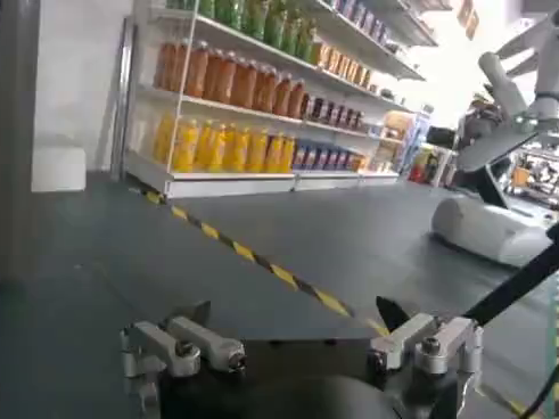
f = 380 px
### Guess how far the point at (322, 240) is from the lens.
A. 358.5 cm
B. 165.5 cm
B.

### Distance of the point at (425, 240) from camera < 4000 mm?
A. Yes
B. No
A.

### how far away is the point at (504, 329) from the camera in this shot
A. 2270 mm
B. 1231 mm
B.

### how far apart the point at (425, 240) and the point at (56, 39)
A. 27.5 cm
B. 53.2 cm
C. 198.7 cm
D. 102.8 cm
C.

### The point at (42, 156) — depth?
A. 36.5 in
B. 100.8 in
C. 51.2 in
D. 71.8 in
C.

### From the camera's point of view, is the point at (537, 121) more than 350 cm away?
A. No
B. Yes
A.

